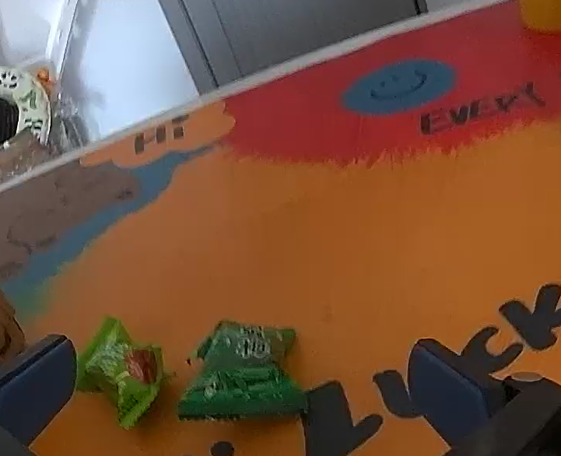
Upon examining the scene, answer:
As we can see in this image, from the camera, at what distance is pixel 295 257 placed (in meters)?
0.34

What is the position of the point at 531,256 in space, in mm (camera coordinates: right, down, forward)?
(127, 15, 275)

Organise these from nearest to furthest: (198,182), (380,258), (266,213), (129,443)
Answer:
(129,443) → (380,258) → (266,213) → (198,182)

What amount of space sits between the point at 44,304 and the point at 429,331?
259 millimetres

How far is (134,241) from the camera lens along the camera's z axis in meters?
0.40

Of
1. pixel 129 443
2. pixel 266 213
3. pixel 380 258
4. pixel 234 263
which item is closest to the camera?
pixel 129 443

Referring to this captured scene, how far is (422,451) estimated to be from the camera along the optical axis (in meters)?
0.21

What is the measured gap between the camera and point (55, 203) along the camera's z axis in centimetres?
49.9

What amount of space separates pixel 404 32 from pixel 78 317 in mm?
404

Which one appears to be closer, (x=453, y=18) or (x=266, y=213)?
(x=266, y=213)

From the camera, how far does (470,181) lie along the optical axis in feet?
1.10

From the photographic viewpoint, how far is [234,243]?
365 millimetres

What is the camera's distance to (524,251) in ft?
0.92

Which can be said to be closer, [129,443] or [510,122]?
[129,443]

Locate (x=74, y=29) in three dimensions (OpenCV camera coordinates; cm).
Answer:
(-69.8, -67.5, 181.6)

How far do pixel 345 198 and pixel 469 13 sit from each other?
30.6 centimetres

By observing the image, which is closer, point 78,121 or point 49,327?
point 49,327

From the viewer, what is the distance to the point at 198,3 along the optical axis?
6.093 ft

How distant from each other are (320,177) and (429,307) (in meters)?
0.15

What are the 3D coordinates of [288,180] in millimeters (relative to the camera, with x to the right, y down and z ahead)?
(5, -32, 401)

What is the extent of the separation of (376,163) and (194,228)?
0.13 metres

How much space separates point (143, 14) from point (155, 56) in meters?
0.16

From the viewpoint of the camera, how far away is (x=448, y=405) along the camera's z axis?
4.30 inches
